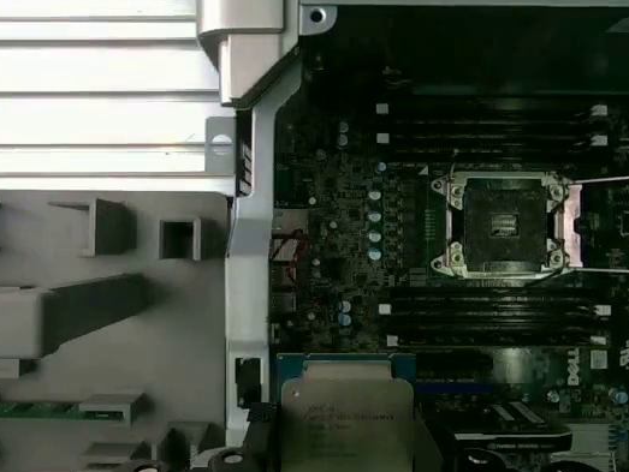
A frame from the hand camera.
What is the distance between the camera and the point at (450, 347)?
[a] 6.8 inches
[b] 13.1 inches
[b]
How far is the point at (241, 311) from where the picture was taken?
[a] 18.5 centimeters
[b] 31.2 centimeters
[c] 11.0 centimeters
[a]
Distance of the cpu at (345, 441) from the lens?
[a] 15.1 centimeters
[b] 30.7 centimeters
[a]
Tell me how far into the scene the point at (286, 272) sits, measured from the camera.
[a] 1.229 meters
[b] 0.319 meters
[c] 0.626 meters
[b]
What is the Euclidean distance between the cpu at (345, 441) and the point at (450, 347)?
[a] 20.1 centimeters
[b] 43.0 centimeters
[a]
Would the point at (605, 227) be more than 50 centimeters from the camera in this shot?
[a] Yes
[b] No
[b]
